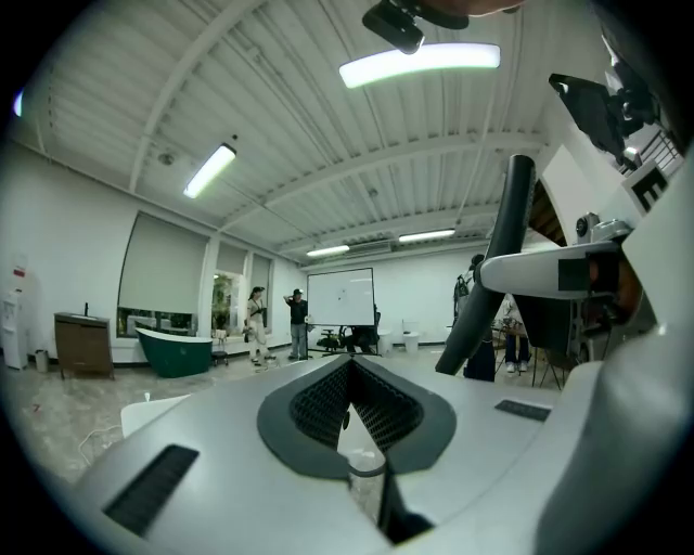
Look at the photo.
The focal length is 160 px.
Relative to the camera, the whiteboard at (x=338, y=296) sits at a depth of 2.61 m.
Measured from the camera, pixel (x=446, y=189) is 2.29 m away.
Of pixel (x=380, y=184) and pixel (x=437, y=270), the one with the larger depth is pixel (x=437, y=270).
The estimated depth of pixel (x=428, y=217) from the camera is 2.91 m.
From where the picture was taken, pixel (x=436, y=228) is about 3.53 m away.
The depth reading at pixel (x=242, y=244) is 3.56 m.
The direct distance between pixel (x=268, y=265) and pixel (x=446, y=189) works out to 4.55 m.
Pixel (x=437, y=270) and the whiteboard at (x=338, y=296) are 2.91 m apart.
